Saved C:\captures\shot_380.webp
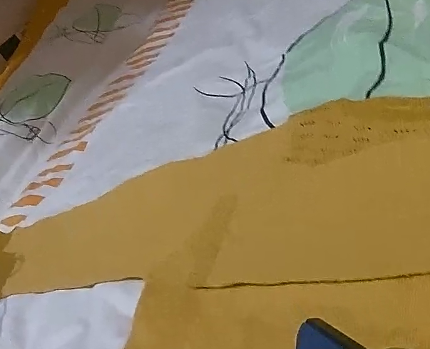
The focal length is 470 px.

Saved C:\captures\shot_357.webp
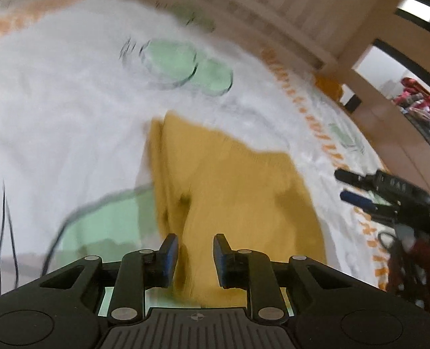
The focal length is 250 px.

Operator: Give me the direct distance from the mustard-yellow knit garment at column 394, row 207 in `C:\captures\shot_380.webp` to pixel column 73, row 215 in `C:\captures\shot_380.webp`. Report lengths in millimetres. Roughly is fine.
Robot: 335
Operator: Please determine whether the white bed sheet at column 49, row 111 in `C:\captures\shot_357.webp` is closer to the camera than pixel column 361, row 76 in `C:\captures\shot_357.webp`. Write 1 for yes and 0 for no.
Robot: 1
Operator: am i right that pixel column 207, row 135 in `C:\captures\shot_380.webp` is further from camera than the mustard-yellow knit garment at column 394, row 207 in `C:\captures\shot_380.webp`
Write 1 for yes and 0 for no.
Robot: 1
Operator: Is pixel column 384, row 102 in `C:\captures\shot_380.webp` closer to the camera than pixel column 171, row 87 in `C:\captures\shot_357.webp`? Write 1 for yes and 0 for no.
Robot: 1
